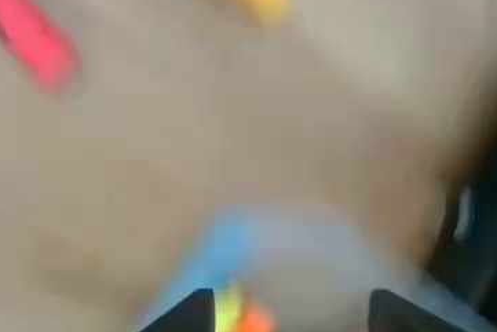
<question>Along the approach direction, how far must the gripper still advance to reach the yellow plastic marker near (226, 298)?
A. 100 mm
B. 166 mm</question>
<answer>A. 100 mm</answer>
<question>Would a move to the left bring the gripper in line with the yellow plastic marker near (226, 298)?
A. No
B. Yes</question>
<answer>B. Yes</answer>
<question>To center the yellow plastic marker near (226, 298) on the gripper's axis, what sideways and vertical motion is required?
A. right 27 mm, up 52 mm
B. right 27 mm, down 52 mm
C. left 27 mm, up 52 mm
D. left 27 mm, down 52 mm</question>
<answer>D. left 27 mm, down 52 mm</answer>
